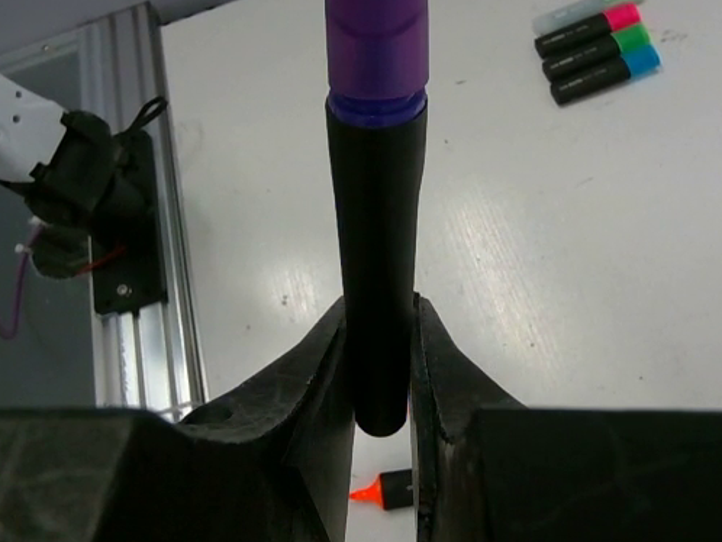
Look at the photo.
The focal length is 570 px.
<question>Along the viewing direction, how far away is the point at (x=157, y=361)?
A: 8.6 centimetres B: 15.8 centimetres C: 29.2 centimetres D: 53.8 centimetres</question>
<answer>D</answer>
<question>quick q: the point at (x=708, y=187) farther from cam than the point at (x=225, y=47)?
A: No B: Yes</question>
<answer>A</answer>
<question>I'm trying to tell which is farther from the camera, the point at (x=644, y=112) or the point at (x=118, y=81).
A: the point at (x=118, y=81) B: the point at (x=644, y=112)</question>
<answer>A</answer>
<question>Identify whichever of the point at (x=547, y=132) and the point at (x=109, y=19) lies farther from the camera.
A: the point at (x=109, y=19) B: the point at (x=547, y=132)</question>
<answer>A</answer>
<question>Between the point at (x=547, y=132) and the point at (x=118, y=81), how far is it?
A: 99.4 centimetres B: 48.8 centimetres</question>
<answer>B</answer>
